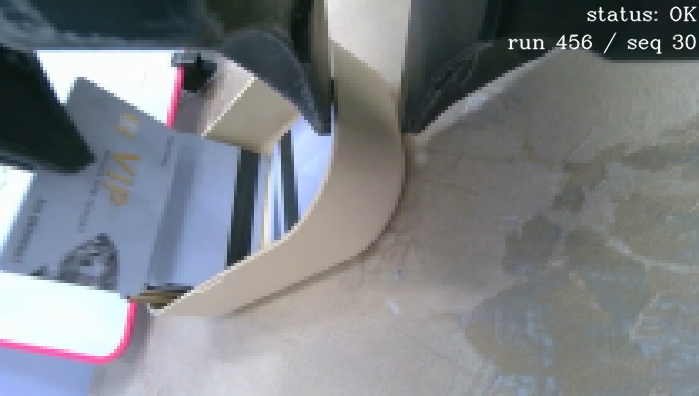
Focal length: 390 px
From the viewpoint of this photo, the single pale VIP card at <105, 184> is 0.171 m away.
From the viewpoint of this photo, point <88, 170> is 0.165 m away.
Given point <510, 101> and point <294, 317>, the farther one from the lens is point <294, 317>.
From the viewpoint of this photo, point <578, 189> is 0.110 m away.
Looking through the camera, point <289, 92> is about 0.098 m away.
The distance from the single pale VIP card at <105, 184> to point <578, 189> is 0.185 m.
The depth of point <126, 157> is 0.182 m.
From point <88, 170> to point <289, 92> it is 0.120 m.
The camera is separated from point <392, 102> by 0.162 m.
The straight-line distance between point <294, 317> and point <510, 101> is 0.139 m.
